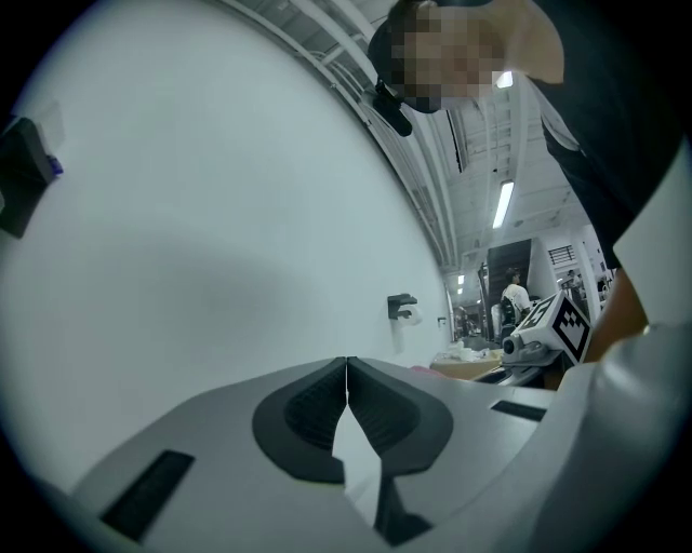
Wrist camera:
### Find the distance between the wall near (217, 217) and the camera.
Maybe 22.5 centimeters.

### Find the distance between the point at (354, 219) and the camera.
Maybe 60.6 centimeters.

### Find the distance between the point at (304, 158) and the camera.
Maybe 43.8 centimeters.

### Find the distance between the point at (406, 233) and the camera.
Maybe 131.4 centimeters.

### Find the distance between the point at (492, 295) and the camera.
Maybe 374.6 centimeters.

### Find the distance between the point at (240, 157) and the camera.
Maybe 26.6 centimeters.

